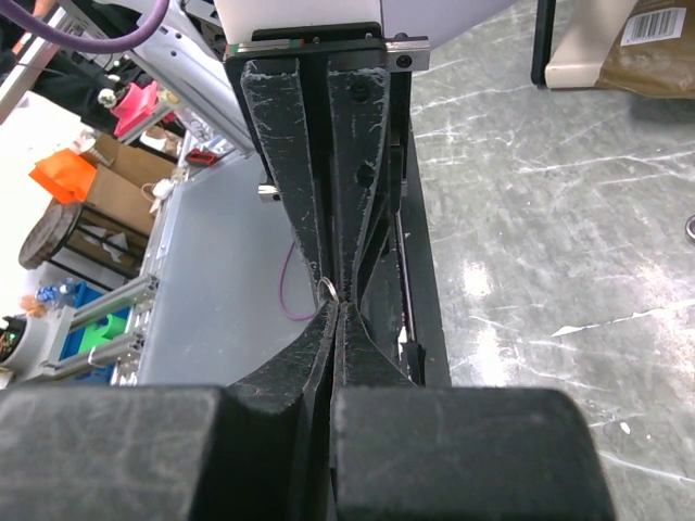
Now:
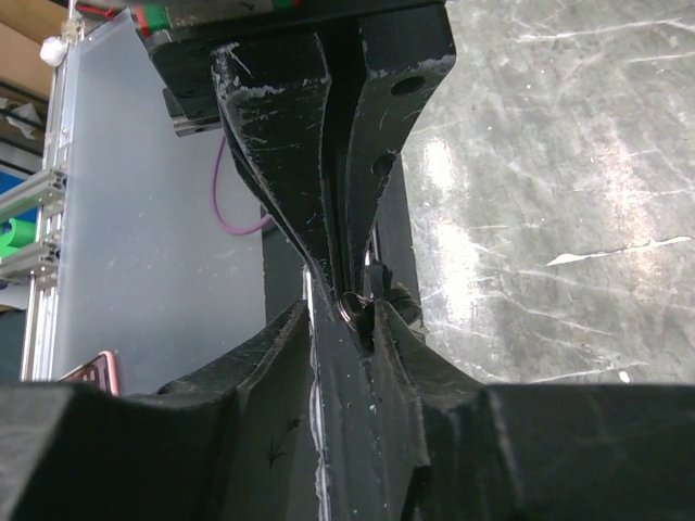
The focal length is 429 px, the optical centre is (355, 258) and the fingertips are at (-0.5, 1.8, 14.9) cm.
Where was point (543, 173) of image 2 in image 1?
[544, 265]
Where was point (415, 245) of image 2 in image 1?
[444, 325]
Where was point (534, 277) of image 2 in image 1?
[542, 346]
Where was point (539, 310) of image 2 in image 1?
[548, 373]
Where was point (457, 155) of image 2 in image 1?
[476, 254]
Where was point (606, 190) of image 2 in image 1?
[594, 275]
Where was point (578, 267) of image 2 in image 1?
[577, 336]
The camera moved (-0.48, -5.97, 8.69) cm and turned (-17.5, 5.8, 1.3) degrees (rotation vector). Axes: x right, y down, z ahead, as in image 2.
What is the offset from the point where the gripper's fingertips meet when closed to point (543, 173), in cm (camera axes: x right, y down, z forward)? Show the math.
Same point in image 1: (544, 265)
Lens distortion: small
With the camera's turn undone = (544, 265) rotated by (17.5, -5.8, -1.3) degrees = (499, 129)
Parallax in x = 499 - 543 = -44 px
Pixels from centre = 499 - 355 = 144 px
Depth = (focal length * move right - pixels from centre * move ahead) / parallax = (429 * (-0.48) - 144 * 8.69) / (-44) = (-205.92 - 1251.36) / (-44) = -1457.28 / (-44) = 33.1 cm
Right of the camera ~ 14.7 cm
Down from the camera ~ -6.7 cm
From the fingertips = (right, down, depth) - fingertips = (14.7, -6.7, 33.1) - (-0.5, 1.8, 14.9) = (15.2, -8.5, 18.2) cm
Between the fingers? no
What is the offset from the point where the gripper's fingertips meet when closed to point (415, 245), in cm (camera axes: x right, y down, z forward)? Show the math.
Same point in image 1: (444, 325)
Lens distortion: small
With the camera's turn undone = (444, 325) rotated by (17.5, -5.8, -1.3) degrees = (399, 191)
Parallax in y = 191 - 245 = -54 px
Pixels from centre = 191 - 258 = -67 px
Depth = (focal length * move down - pixels from centre * move ahead) / parallax = (429 * (-5.97) - (-67) * 8.69) / (-54) = (-2561.13 - (-582.23)) / (-54) = -1978.9 / (-54) = 36.6 cm
Right of the camera = (x - centre x) * depth / focal length = (415 - 355) * 36.6 / 429 = 5.1 cm
Down from the camera = (y - centre y) * depth / focal length = (245 - 258) * 36.6 / 429 = -1.1 cm
From the fingertips = (right, down, depth) - fingertips = (5.1, -1.1, 36.6) - (-0.5, 1.8, 14.9) = (5.6, -2.9, 21.7) cm
Between the fingers? no
